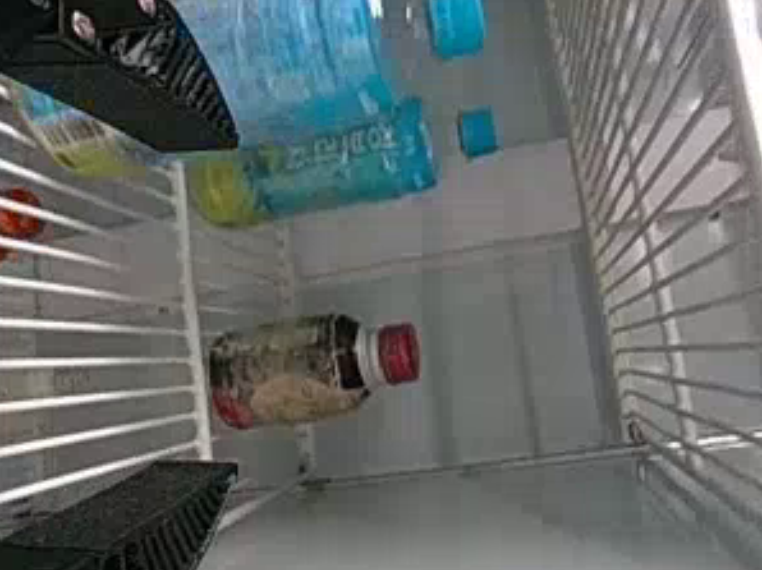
> the move from the bottle at <297, 369> to the red cap at <400, 348> in camera left/right, up/down, forward/back? In inches, please.
2.4 inches to the right / 0.5 inches up / 0.2 inches forward
> Is the bottle broader than 1 inch? (yes/no)
Yes
